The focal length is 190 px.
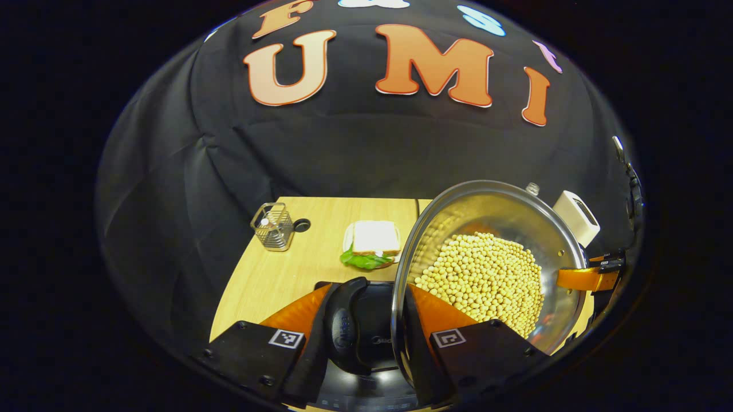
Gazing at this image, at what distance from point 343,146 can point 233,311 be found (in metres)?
0.629

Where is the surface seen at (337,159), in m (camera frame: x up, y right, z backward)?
(0.189, -0.102, -0.607)

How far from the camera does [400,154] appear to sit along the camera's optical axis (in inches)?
22.19

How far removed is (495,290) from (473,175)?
0.558 metres

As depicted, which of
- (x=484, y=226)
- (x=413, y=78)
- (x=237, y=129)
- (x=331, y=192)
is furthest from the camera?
(x=331, y=192)

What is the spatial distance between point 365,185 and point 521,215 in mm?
566

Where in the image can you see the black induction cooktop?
[372, 375]

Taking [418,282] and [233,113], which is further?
[233,113]

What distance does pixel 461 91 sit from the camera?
1.073ft

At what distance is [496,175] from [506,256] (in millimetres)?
532

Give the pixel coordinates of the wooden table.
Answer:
[286,269]

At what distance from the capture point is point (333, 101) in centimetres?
42.7

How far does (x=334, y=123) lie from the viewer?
1.615ft

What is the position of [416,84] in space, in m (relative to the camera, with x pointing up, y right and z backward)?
(0.351, 0.125, -0.345)

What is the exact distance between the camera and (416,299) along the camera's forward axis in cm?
10.6

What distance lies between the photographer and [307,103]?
0.437 m

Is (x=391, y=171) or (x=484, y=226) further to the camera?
(x=391, y=171)

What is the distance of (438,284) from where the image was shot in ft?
0.512

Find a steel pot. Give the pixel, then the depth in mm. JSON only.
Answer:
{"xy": [504, 212], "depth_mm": 185}

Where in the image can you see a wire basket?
[273, 227]

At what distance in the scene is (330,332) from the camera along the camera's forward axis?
8.0 cm
